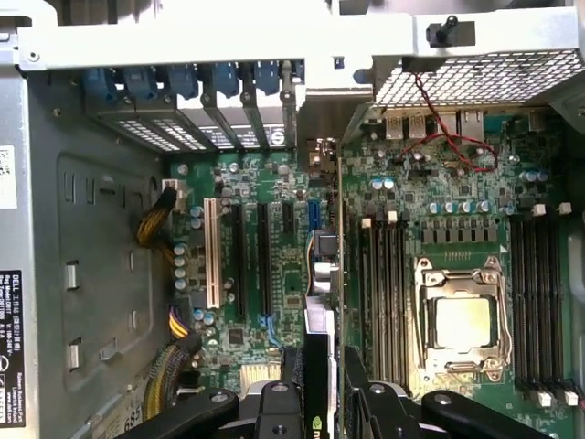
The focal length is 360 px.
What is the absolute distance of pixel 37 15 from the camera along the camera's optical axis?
0.179m

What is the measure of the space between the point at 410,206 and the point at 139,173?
20.9 cm

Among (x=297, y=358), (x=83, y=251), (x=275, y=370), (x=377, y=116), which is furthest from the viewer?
(x=275, y=370)

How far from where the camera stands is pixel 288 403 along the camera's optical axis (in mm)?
95

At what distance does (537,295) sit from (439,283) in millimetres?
81

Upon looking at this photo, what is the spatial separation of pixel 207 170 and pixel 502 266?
0.832 feet

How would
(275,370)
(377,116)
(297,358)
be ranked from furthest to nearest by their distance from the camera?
(275,370), (377,116), (297,358)

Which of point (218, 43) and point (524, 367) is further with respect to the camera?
point (524, 367)

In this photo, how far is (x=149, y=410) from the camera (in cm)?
21.0

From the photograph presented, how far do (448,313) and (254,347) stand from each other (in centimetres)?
15.8

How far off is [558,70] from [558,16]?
0.063 metres

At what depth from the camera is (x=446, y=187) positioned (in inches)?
11.50

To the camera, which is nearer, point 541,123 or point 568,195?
point 541,123

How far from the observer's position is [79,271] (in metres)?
0.179

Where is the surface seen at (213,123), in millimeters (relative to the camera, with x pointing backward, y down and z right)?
(-217, -60, -47)

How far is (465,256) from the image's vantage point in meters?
0.291

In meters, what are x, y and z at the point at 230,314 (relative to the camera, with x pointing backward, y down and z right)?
(-0.293, 0.074, -0.050)

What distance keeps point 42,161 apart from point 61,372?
9.6 centimetres

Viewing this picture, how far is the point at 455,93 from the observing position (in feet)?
0.764

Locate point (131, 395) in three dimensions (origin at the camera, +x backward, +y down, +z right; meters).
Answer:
(-0.230, 0.111, -0.103)

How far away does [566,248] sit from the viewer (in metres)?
0.291

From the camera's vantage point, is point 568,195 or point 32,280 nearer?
point 32,280

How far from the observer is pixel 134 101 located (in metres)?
0.183
